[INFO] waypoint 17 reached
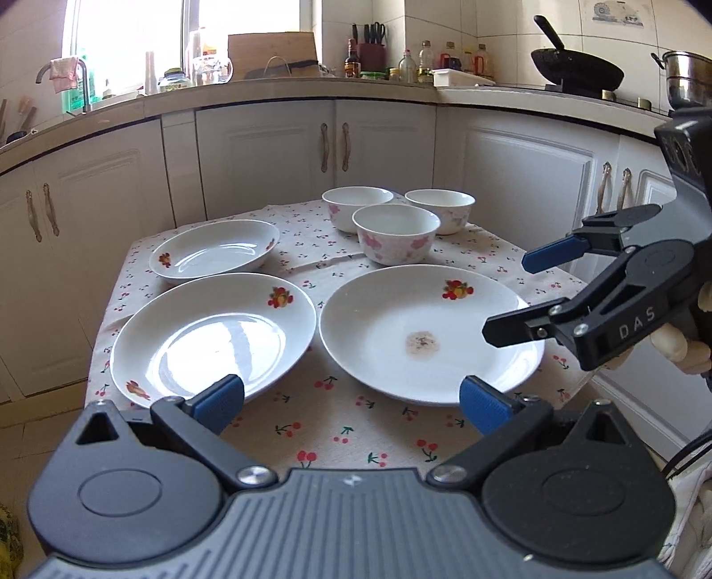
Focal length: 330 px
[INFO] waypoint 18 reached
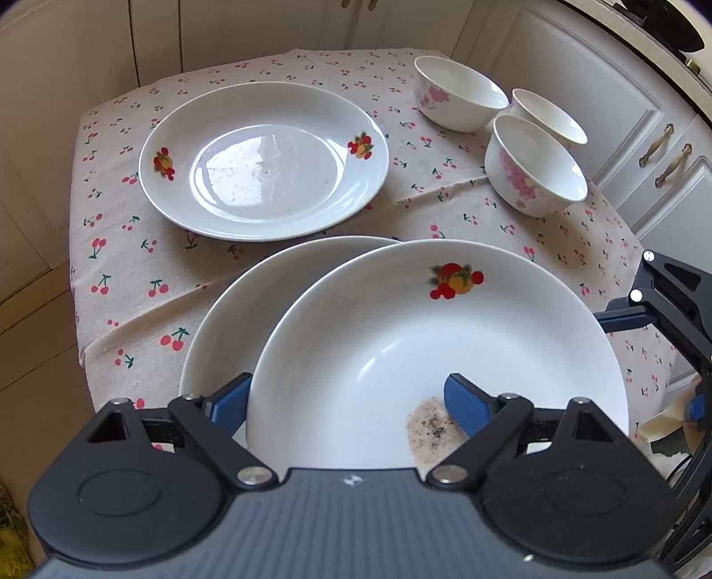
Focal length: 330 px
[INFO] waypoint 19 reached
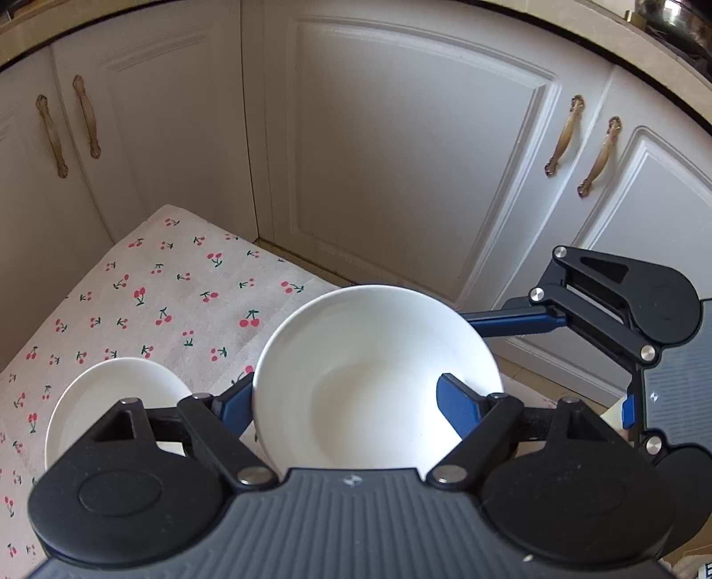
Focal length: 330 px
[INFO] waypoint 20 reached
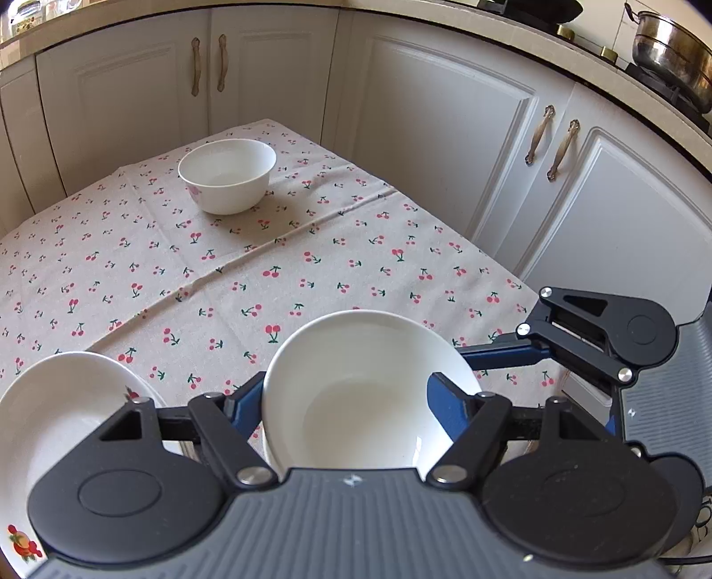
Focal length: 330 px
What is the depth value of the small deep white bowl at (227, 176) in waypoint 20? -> 36.0 cm
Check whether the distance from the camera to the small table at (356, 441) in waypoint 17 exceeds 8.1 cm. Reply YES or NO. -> YES
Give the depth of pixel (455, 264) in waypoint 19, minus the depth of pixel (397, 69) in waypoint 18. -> 27.8 cm
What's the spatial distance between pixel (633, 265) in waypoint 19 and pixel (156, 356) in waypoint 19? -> 29.4 cm
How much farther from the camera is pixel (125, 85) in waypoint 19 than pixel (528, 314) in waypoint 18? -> 17.4 cm
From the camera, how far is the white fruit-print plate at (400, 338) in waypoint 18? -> 16.7 cm
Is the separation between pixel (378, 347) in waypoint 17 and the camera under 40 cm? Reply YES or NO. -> YES
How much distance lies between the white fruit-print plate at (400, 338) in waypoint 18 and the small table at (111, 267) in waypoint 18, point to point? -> 18.6 cm
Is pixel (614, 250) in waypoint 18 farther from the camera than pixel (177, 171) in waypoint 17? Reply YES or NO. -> NO
